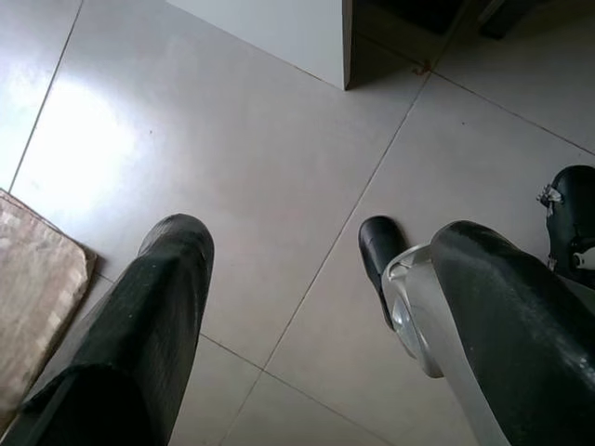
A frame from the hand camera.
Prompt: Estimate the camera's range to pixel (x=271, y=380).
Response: 68.9 cm

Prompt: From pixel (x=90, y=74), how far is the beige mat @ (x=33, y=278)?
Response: 39.6 cm

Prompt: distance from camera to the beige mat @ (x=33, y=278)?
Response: 71.6 cm

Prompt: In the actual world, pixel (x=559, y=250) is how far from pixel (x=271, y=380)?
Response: 52.2 cm

